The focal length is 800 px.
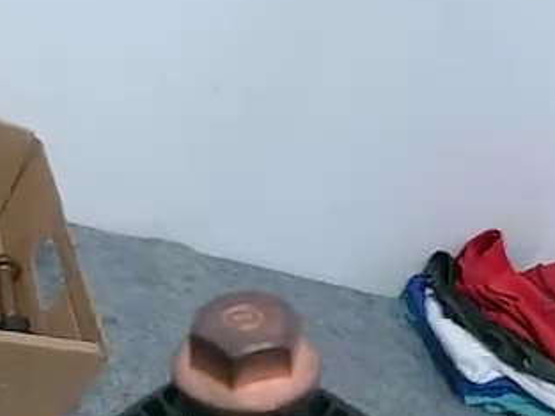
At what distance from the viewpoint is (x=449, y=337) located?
696 millimetres

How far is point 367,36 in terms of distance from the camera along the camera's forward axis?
0.59 metres

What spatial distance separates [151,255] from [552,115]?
15.09 inches

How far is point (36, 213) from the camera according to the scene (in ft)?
1.58

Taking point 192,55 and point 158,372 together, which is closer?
point 158,372

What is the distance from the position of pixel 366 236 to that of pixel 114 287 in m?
0.26

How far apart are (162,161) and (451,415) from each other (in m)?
0.32

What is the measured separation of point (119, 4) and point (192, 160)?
0.13 meters

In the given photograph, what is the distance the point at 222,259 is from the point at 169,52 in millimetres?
189

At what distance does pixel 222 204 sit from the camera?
2.062 feet

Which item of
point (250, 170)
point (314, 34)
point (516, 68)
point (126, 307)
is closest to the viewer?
point (126, 307)

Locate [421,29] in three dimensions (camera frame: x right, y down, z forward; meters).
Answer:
(0.108, -0.134, 0.607)

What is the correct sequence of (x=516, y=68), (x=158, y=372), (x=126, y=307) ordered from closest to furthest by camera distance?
(x=158, y=372) < (x=126, y=307) < (x=516, y=68)

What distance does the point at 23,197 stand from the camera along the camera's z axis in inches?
19.68

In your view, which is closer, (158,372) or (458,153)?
(158,372)

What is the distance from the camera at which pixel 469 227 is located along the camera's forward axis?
77.2 centimetres

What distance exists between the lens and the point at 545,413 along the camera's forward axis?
716 millimetres

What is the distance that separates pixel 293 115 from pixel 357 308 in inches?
8.08

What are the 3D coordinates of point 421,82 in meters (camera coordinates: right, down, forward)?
(0.114, -0.099, 0.639)

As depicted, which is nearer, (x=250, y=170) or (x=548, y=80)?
(x=250, y=170)

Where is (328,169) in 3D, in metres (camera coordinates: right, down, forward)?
(0.042, -0.032, 0.653)

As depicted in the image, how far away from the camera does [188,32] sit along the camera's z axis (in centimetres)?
53.2

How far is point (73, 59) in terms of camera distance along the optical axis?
511 mm
